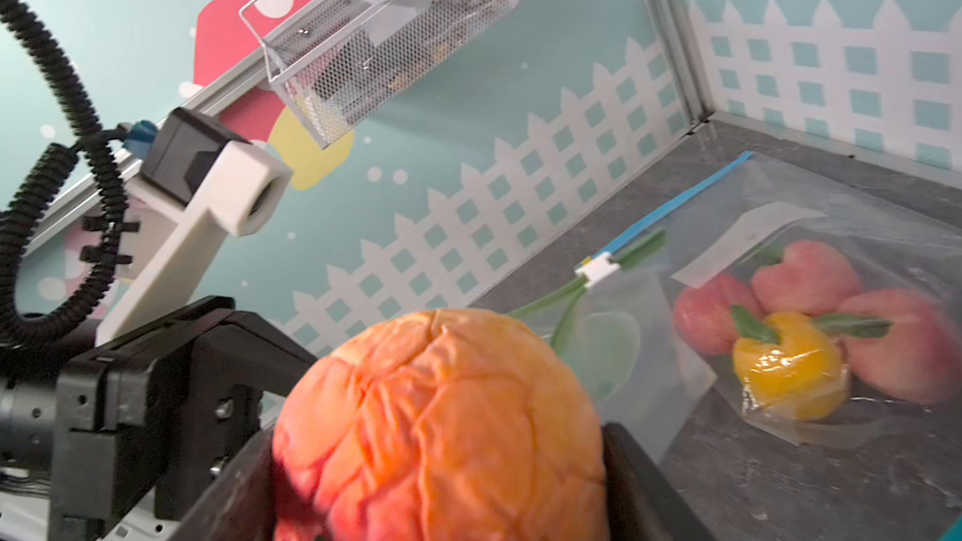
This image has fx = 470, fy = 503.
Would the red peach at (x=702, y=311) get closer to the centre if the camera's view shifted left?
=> no
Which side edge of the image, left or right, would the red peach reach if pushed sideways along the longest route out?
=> left
